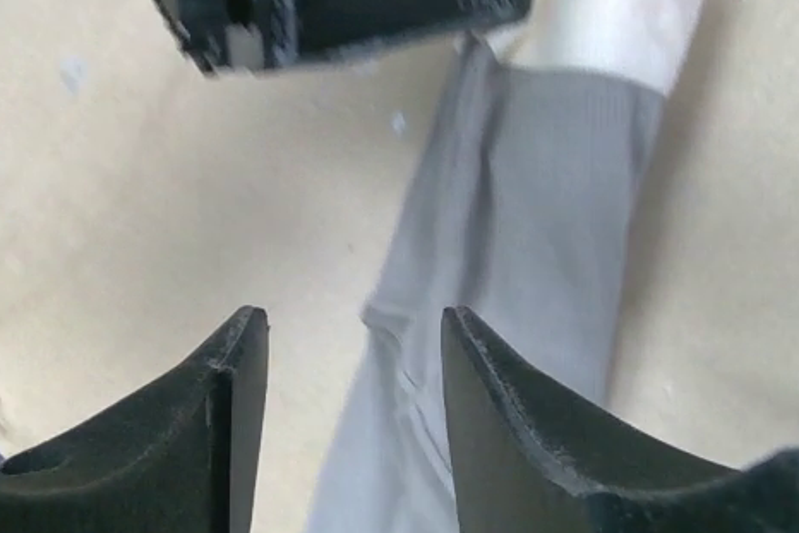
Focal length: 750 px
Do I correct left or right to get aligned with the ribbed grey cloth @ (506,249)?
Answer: right
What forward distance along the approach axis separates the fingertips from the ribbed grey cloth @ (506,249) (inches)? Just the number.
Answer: 2.3
